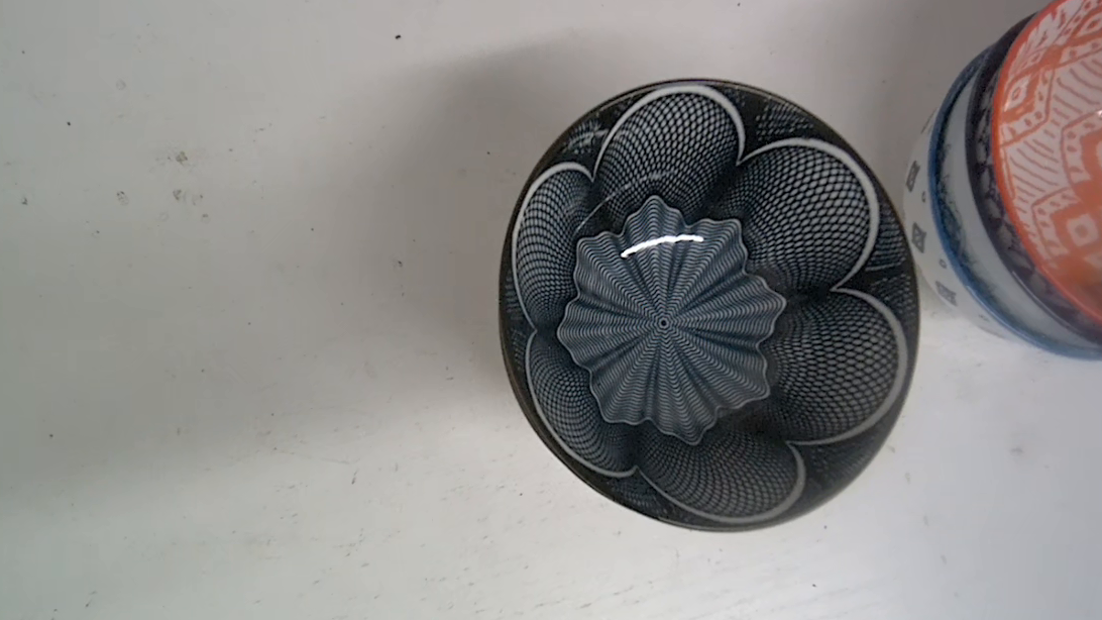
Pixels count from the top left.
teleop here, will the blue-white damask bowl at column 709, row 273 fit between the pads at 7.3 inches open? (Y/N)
Y.
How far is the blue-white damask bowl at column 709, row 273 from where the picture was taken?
8.7 inches.
